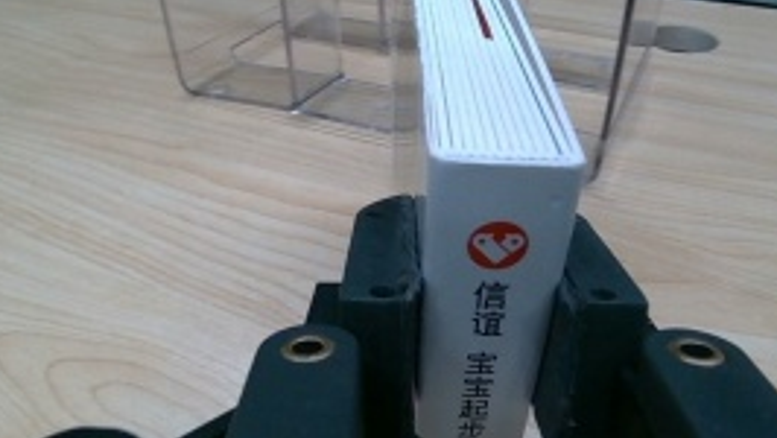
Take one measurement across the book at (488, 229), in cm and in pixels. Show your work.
True size ≈ 1.7 cm
Edges: (422, 230), (571, 228)
Size in the image = sqrt((571 - 422)^2 + (230 - 228)^2) = 149 px
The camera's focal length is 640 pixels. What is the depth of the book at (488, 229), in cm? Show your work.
Depth = focal length * true size / size in the image = 640 * 1.7 / 149 = 7.3 cm
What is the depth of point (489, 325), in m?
0.08
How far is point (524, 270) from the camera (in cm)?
7.6
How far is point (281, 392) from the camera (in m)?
0.06
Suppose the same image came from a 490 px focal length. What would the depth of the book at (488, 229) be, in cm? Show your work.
Depth = focal length * true size / size in the image = 490 * 1.7 / 149 = 5.6 cm
